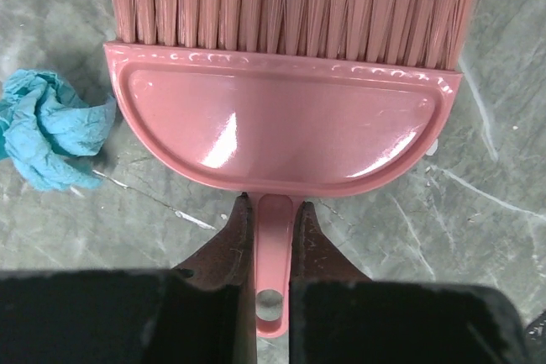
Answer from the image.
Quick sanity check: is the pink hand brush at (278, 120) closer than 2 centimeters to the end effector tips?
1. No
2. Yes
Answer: 1
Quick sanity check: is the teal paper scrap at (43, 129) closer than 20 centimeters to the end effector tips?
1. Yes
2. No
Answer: 1
